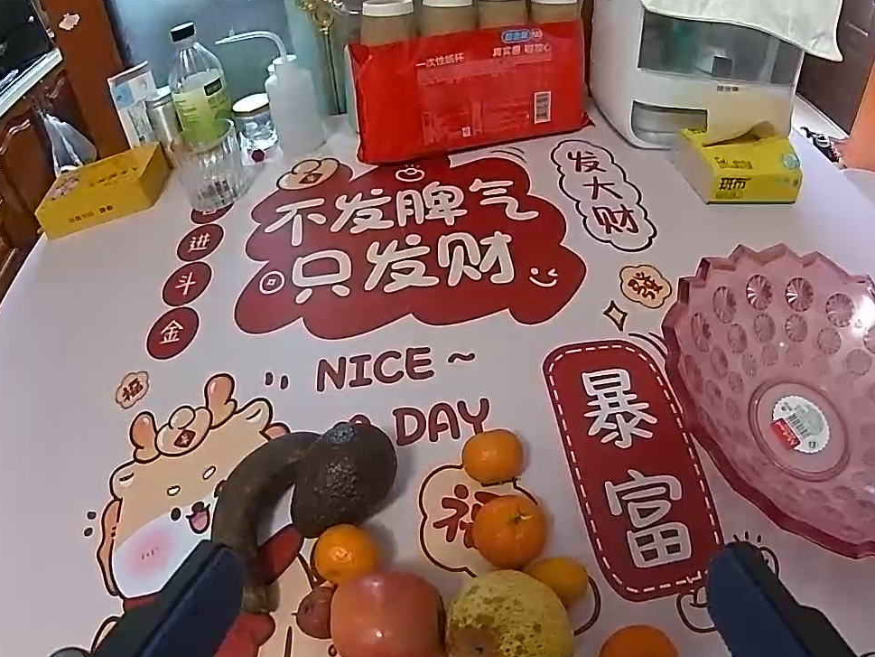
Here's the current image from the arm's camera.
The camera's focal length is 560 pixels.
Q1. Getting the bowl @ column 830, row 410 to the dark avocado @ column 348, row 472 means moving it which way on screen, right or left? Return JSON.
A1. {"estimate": "left"}

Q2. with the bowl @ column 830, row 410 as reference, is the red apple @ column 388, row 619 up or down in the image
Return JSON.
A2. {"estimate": "down"}

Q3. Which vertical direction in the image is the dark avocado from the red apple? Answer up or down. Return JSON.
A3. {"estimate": "up"}

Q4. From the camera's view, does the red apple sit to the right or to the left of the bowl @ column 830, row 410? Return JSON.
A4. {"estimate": "left"}

